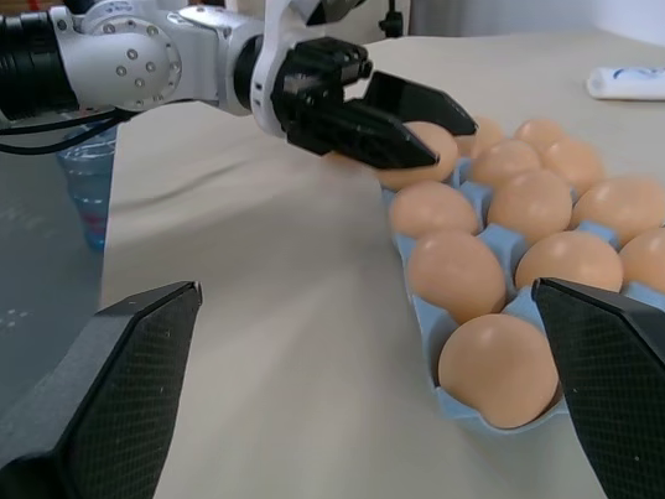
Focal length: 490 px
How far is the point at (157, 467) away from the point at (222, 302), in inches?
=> Estimated: 7.1 in.
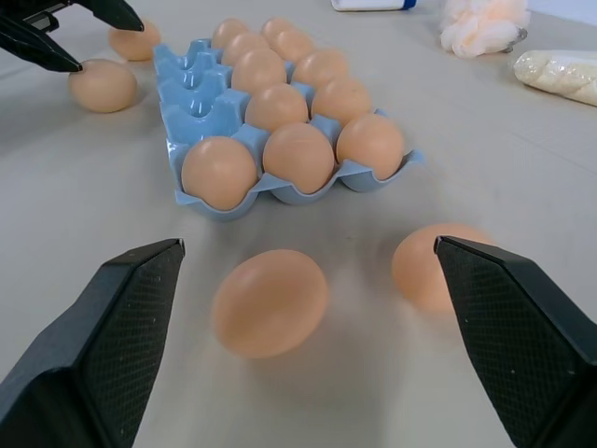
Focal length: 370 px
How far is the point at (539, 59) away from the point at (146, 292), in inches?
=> Estimated: 16.5 in.
